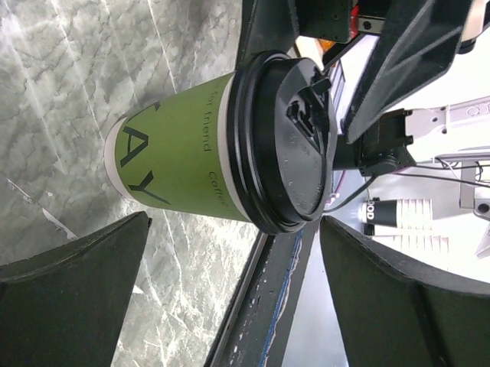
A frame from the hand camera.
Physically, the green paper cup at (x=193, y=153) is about 10.8 centimetres in length.
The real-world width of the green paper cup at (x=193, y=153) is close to 6.9 centimetres.
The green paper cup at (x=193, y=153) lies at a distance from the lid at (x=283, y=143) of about 4.1 centimetres.
